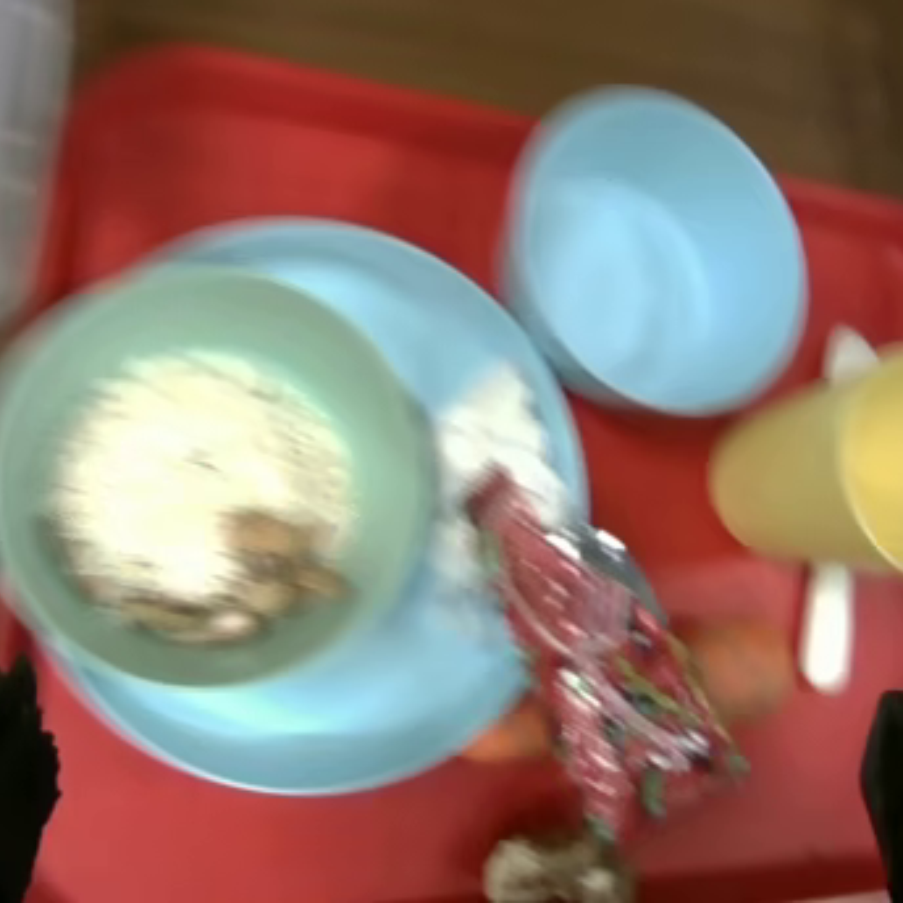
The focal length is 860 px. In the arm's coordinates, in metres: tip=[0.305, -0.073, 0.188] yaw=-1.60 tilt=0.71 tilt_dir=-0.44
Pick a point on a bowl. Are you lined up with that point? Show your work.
Bowl: at (203, 311)
Going straight down, the gripper lands at: (274, 648)
Offset right in the picture: about -0.025 m
Offset up in the picture: about 0.100 m
Picture right, in the arm's axes = (cos(yaw), sin(yaw)) = (cos(-1.60), sin(-1.60)) = (-0.029, -1.000)
Picture up, in the arm's axes = (-sin(yaw), cos(yaw)) = (1.000, -0.029)
Move = offset right * picture right + offset up * picture up = -0.025 * (-0.029, -1.000) + 0.100 * (1.000, -0.029) = (0.101, 0.022) m
Goal = tip + move = (0.305, -0.073) + (0.101, 0.022) = (0.406, -0.051) m
Length of the move = sqrt(0.101^2 + 0.022^2) = 0.103 m
Lined up (within 0.02 m)? 0.103 >= 0.02, so no
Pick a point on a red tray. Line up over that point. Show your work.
Red tray: at (213, 137)
Going straight down, the gripper lands at: (274, 648)
Offset right in the picture: about -0.024 m
Offset up in the picture: about 0.173 m
Picture right, in the arm's axes = (cos(yaw), sin(yaw)) = (cos(-1.60), sin(-1.60)) = (-0.029, -1.000)
Picture up, in the arm's axes = (-sin(yaw), cos(yaw)) = (1.000, -0.029)
Move = offset right * picture right + offset up * picture up = -0.024 * (-0.029, -1.000) + 0.173 * (1.000, -0.029) = (0.174, 0.019) m
Goal = tip + move = (0.305, -0.073) + (0.174, 0.019) = (0.479, -0.054) m
Length of the move = sqrt(0.174^2 + 0.019^2) = 0.175 m
Lined up before the move (within 0.02 m)? 0.175 >= 0.02, so no
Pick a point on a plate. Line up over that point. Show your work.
Plate: at (332, 731)
Going straight down, the gripper lands at: (274, 648)
Offset right in the picture: about 0.026 m
Offset up in the picture: about -0.030 m
Picture right, in the arm's axes = (cos(yaw), sin(yaw)) = (cos(-1.60), sin(-1.60)) = (-0.029, -1.000)
Picture up, in the arm's axes = (-sin(yaw), cos(yaw)) = (1.000, -0.029)
Move = offset right * picture right + offset up * picture up = 0.026 * (-0.029, -1.000) + (-0.030) * (1.000, -0.029) = (-0.031, -0.025) m
Goal = tip + move = (0.305, -0.073) + (-0.031, -0.025) = (0.274, -0.098) m
Length of the move = sqrt((-0.031)^2 + (-0.025)^2) = 0.040 m
Lined up before the move (within 0.02 m)? 0.040 >= 0.02, so no
